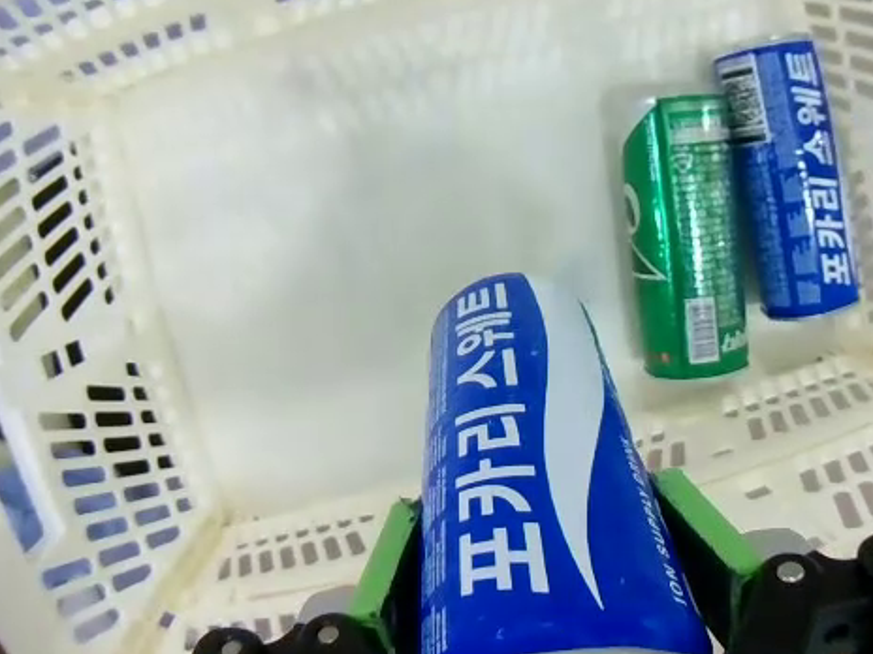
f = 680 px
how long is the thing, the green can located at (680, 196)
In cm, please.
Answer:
Maybe 12.3 cm.
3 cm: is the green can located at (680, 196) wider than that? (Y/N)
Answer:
Y
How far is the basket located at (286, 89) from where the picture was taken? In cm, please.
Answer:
It's 30.3 cm away.
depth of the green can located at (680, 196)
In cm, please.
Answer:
About 28.5 cm from the camera.
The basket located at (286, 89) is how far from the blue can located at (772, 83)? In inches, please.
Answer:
My estimate is 8.8 in.
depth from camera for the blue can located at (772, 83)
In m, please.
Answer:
Maybe 0.280 m.
